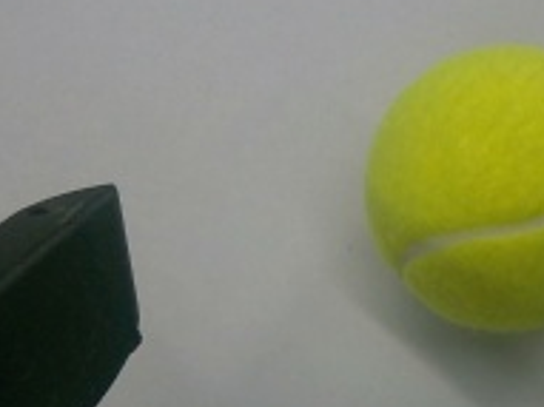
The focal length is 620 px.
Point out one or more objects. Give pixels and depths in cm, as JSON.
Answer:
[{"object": "ball", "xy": [511, 186], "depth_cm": 11.0}]

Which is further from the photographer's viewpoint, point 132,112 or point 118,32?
point 118,32

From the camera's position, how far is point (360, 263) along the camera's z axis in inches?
7.18

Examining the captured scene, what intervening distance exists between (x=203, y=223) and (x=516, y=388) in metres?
0.110

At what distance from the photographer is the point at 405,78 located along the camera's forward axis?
20.4 cm

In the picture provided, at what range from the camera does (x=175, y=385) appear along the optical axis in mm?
187

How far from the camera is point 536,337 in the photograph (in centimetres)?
15.5

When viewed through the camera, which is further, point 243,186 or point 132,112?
point 132,112

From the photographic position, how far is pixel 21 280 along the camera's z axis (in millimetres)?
71

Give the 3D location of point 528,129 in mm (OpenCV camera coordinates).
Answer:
(48, -14, 111)

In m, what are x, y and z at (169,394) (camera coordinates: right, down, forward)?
(-0.028, 0.055, 0.186)

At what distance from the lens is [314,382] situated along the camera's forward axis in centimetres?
17.2

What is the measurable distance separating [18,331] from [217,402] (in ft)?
0.389

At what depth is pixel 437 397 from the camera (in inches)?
6.23

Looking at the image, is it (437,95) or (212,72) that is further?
(212,72)

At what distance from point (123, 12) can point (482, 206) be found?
196 mm

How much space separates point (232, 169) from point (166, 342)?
0.059 meters

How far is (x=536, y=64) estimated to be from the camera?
119 mm
